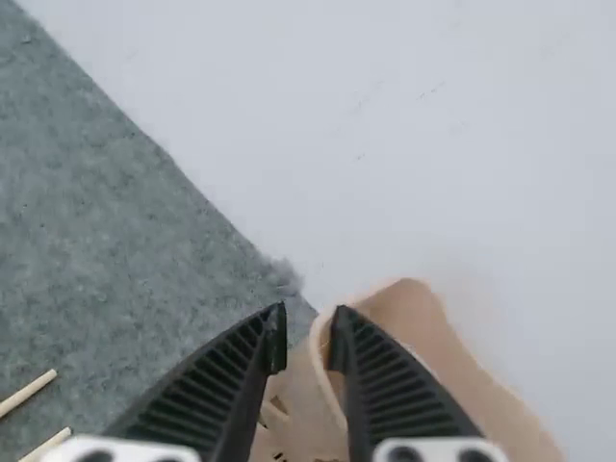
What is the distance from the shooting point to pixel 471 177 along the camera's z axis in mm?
230

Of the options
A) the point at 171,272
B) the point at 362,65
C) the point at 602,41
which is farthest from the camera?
the point at 171,272

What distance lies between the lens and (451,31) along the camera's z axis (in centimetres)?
20.3

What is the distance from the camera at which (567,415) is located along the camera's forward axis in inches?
10.56

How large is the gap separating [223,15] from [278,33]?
0.037 m

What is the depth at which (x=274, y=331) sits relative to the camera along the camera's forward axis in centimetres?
11.8

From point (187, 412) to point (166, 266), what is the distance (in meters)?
0.223

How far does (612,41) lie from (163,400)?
209 mm

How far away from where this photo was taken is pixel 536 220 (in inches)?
8.82

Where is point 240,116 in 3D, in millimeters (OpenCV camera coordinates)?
(-42, -72, 286)

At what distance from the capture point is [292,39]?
0.796ft

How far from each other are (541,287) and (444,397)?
0.181 meters

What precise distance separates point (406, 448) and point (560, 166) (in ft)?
0.598

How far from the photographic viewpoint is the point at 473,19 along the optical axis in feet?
0.647

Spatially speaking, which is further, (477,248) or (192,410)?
(477,248)

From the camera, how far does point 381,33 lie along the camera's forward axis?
0.218 meters

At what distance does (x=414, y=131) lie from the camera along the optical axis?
23.3 centimetres

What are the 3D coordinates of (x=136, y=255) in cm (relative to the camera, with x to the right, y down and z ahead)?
(-11.0, 1.8, 28.7)

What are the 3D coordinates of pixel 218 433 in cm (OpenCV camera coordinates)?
(-1.6, 3.8, 8.0)

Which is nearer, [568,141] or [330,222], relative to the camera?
[568,141]

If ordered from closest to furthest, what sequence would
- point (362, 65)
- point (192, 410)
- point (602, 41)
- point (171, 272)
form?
point (192, 410), point (602, 41), point (362, 65), point (171, 272)

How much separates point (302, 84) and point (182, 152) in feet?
0.390

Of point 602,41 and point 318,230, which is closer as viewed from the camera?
point 602,41
